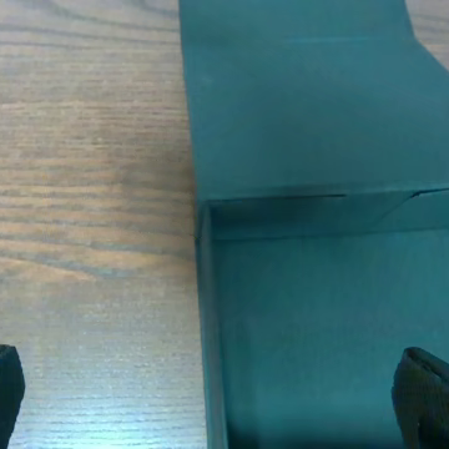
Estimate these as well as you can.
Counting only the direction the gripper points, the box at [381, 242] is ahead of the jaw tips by 18.7 cm.
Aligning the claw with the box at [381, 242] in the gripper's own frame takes 12.8 cm right and 6.8 cm down.
